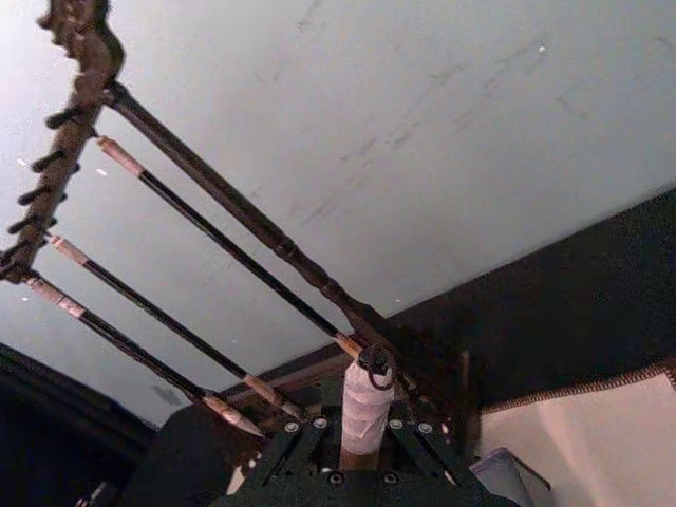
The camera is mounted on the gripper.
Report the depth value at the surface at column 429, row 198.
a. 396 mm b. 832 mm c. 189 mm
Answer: a.
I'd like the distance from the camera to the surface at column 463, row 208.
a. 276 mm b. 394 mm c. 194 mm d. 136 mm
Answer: b.
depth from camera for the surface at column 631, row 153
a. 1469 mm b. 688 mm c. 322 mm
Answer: c.
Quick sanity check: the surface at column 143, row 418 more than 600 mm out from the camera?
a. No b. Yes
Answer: b.
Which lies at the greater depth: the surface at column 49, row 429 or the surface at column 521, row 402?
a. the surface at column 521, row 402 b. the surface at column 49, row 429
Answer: b.
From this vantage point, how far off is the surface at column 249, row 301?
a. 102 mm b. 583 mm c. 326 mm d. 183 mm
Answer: b.
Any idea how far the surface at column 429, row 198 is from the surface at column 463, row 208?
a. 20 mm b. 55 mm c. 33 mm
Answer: c.
